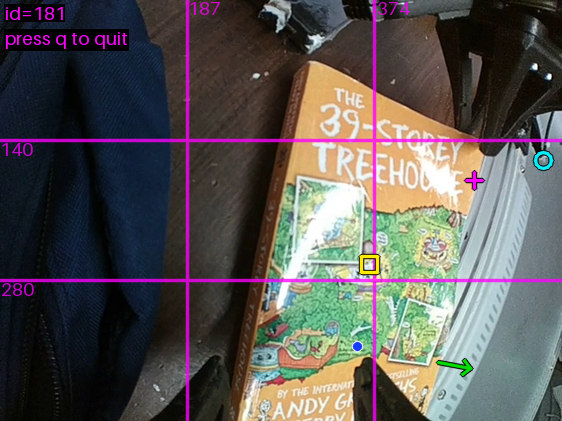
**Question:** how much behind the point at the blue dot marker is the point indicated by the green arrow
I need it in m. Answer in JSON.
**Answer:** {"estimate_m": 0.085}

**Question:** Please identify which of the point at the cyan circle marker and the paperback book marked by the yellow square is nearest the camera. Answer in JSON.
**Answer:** {"estimate": "paperback book marked by the yellow square"}

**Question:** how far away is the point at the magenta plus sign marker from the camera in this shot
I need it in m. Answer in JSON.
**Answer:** {"estimate_m": 0.170}

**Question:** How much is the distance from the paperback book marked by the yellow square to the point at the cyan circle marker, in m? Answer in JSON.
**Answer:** {"estimate_m": 0.426}

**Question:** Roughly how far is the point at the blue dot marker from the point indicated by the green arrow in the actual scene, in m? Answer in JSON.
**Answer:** {"estimate_m": 0.182}

